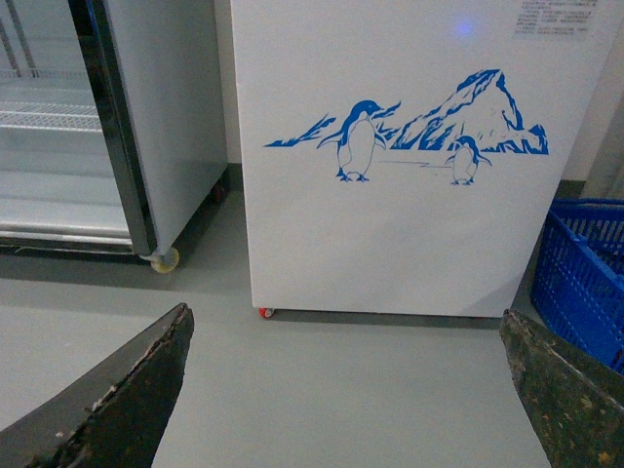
1. Distance of the spot at x=612, y=281 from the lens? Give it in inches. Format: JSON
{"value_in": 23.4}
2. Camera-wise, the spot at x=128, y=115 or the spot at x=288, y=19, which is closer? Format: JSON
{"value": "spot at x=288, y=19"}
3. How distant is the spot at x=128, y=115 from the spot at x=397, y=76? Give it in inches. Format: JSON
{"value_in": 17.2}
4. distance camera the spot at x=561, y=142
Give it in inches. Format: JSON
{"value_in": 21.7}
5. In this picture, how far from the camera is the spot at x=389, y=158? Give it in inches. Format: JSON
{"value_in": 22.7}
6. what depth is the spot at x=397, y=76 at
Give it in inches. Format: JSON
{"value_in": 20.7}
